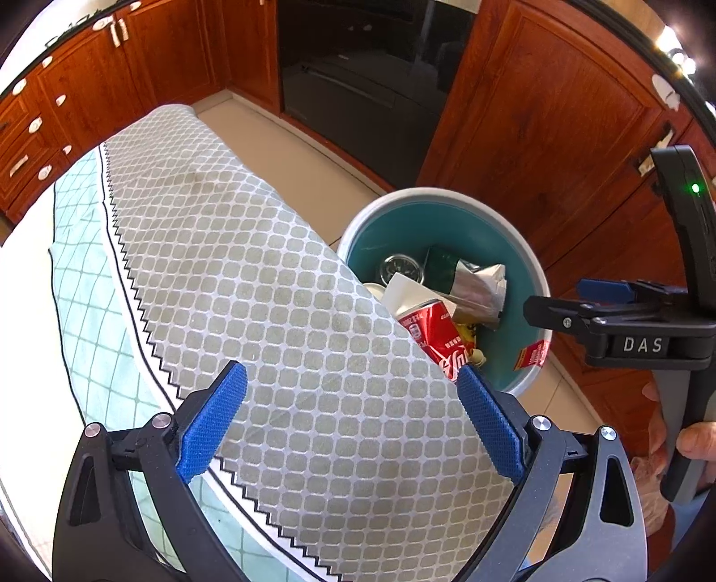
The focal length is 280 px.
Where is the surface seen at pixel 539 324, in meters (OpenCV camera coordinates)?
(0.113, 0.020, 0.134)

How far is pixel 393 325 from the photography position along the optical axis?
0.523 ft

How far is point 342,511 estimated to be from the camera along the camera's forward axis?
11.1 centimetres

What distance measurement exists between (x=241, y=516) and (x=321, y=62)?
2.826 feet

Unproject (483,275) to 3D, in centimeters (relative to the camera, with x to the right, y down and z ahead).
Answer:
(16.0, -1.9, 30.1)

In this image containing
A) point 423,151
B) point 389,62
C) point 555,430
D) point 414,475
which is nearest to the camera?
point 555,430

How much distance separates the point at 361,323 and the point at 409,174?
593 mm

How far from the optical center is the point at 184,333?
0.466ft

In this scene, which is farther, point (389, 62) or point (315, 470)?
point (389, 62)

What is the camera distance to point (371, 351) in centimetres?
15.0

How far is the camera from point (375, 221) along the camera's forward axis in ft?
0.890

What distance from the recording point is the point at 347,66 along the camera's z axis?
0.510 meters

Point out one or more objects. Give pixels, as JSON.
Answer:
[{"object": "small green light", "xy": [695, 188]}]

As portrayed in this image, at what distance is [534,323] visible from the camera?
0.456ft

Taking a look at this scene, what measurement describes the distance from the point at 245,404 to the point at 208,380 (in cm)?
2.6

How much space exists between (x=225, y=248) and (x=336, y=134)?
732 millimetres

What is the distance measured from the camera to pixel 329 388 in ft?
0.458
